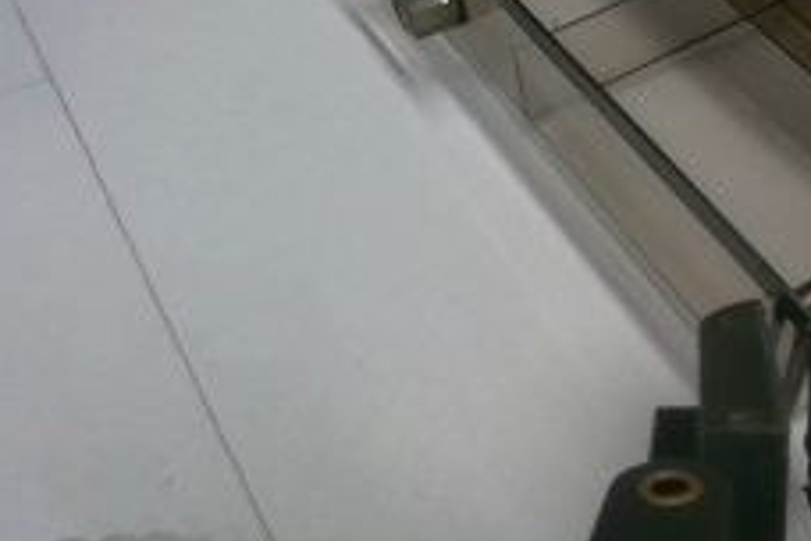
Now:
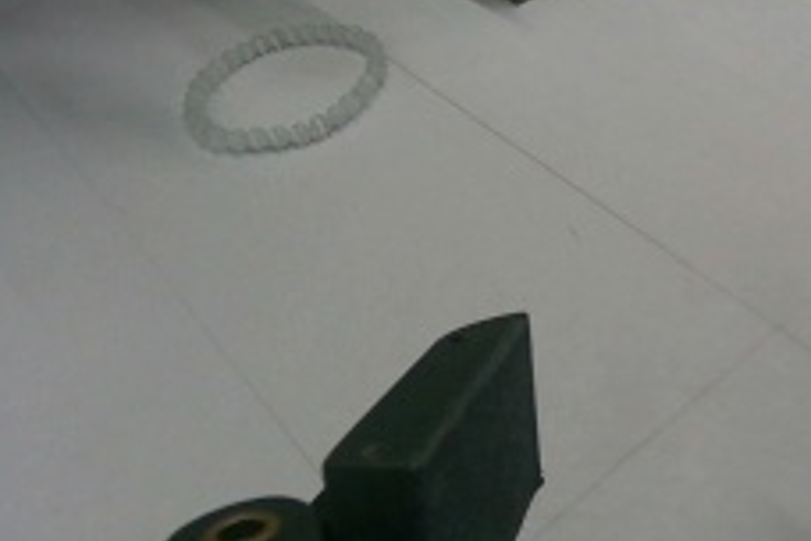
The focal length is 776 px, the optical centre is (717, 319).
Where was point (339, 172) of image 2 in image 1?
out of view
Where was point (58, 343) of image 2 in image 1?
out of view
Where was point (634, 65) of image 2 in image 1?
out of view
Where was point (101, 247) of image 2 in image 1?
out of view
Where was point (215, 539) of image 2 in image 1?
on the gripper
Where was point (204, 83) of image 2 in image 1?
out of view
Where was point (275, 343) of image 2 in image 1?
out of view
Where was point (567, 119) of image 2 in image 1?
out of view
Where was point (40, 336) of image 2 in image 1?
out of view
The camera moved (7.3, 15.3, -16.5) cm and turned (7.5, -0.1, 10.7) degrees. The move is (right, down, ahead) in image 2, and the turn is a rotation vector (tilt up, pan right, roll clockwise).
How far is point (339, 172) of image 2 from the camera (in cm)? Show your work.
In image 1: out of view, so can't triangulate
Estimated depth ≈ 21.7 cm
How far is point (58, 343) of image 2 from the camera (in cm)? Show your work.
In image 1: out of view, so can't triangulate
Estimated depth ≈ 17.9 cm
